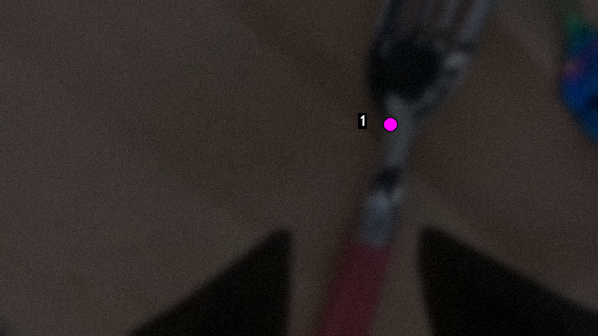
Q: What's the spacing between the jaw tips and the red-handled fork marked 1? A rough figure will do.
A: 32 millimetres
